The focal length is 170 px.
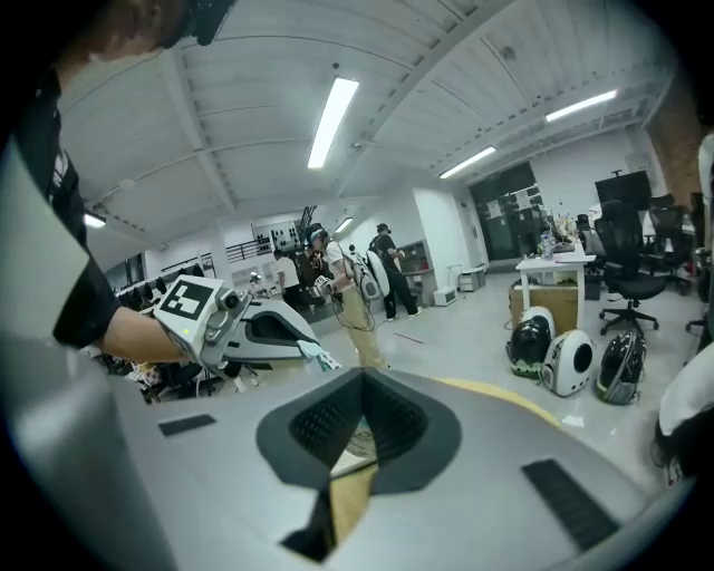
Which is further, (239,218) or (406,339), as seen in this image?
(239,218)

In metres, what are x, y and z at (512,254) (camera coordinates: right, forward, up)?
(4.206, 3.792, 0.813)

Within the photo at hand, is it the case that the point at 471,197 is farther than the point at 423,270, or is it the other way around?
the point at 471,197

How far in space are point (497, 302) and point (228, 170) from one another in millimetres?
4617

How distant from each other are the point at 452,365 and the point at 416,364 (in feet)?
1.225

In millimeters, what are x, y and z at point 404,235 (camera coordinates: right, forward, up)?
(957, 3746, 1104)

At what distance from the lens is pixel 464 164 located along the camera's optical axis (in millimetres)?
2448

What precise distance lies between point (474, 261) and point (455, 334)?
10.072 feet

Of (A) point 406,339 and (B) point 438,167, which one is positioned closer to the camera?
(A) point 406,339

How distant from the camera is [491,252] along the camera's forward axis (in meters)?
4.316

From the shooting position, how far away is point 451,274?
3492mm

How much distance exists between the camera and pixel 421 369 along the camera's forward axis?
1.547 meters

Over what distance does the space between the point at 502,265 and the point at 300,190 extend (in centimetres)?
539.2

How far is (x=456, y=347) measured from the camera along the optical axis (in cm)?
169.7

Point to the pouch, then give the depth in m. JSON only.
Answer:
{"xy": [321, 358], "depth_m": 0.168}

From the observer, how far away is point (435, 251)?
10.995 ft

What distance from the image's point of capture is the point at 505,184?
10.903 feet

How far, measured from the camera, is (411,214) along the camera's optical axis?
3430 millimetres
